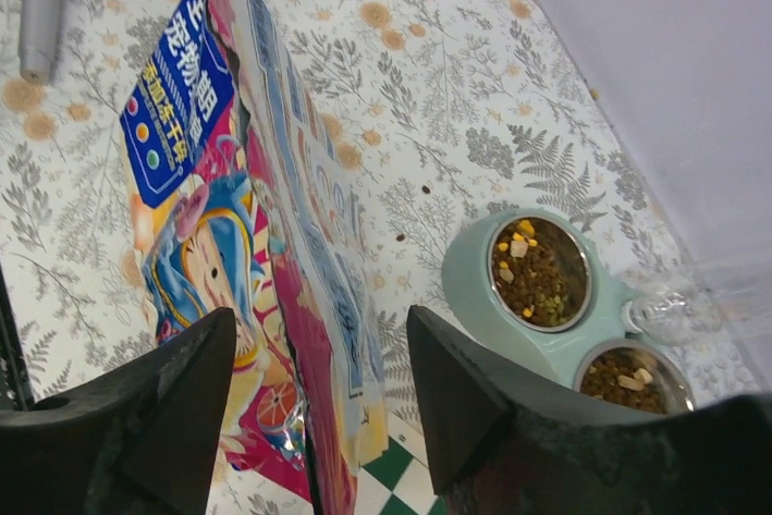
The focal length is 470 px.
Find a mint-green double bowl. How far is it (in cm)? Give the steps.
Location: (548, 351)
Edges: (467, 228), (592, 347)
Apparent size = sqrt((592 - 467)**2 + (347 - 228)**2) = 173 px
Physical size ~ 16.4 cm
Depth = focal length * physical size / apparent size = 470 * 16.4 / 173 = 44.6 cm
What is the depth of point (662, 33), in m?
0.530
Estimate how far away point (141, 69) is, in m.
0.495
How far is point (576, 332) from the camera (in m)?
0.447
